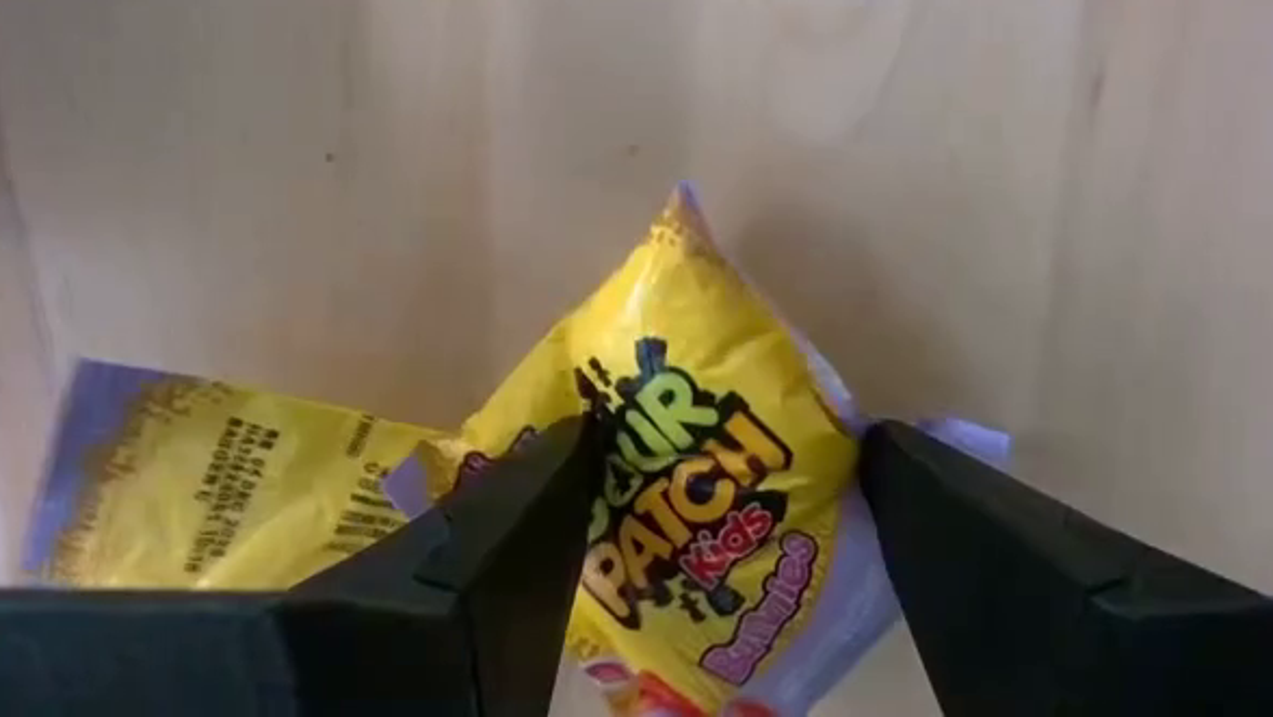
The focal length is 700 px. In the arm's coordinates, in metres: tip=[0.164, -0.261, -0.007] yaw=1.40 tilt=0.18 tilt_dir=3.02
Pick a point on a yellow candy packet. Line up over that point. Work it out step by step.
Yellow candy packet: pixel (735, 607)
Going straight down, the gripper lands at: (738, 455)
Offset right in the image ~ -0.001 m
Offset up in the image ~ -0.018 m
Image right, in the arm's axes = (cos(yaw), sin(yaw)) = (cos(1.40), sin(1.40)) = (0.170, 0.985)
Image up, in the arm's axes = (-sin(yaw), cos(yaw)) = (-0.985, 0.170)
Move = offset right * image right + offset up * image up = -0.001 * (0.170, 0.985) + (-0.018) * (-0.985, 0.170) = (0.018, -0.004) m
Target = tip + move = (0.164, -0.261) + (0.018, -0.004) = (0.182, -0.265) m
Distance to move = sqrt(0.018**2 + (-0.004)**2) = 0.018 m
Lined up before the move (within 0.02 m)? 0.018 < 0.02, so yes
